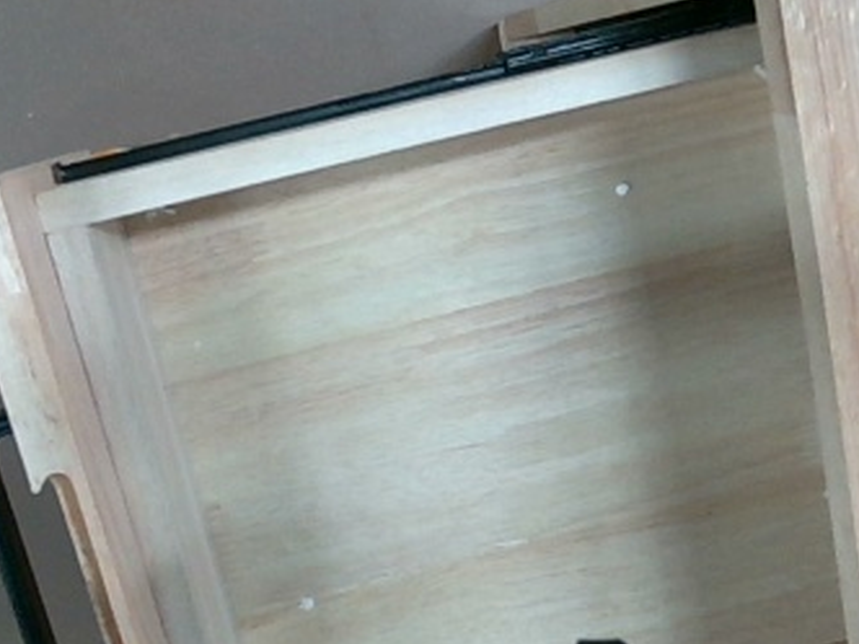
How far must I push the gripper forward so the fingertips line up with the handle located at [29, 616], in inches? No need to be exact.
About 7 in
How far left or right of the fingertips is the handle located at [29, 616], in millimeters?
Left by 99 mm
